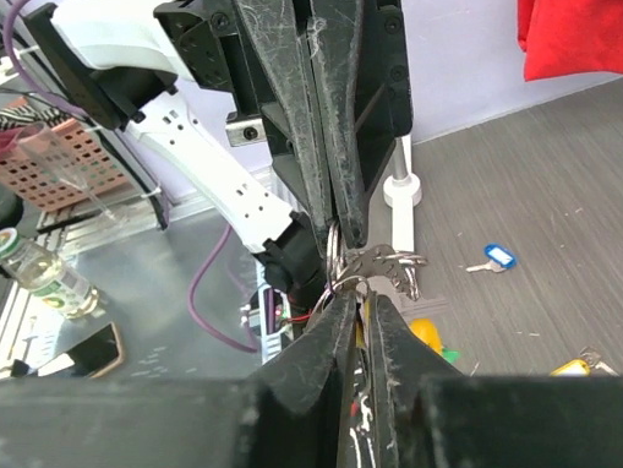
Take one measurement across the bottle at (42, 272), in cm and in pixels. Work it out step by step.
Actual span ≈ 6.3 cm
Endpoints: (28, 291), (56, 255)
Span in the image = √((56 − 28)² + (291 − 255)²) = 46 px
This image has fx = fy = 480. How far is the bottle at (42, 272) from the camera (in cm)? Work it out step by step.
Distance from the camera = focal length × actual span / span in the image = 480 × 6.3 / 46 = 65.7 cm
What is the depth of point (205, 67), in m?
0.312
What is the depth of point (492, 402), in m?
0.034
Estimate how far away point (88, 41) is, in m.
0.402
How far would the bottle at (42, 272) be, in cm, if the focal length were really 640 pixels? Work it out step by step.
Distance from the camera = focal length × actual span / span in the image = 640 × 6.3 / 46 = 87.7 cm
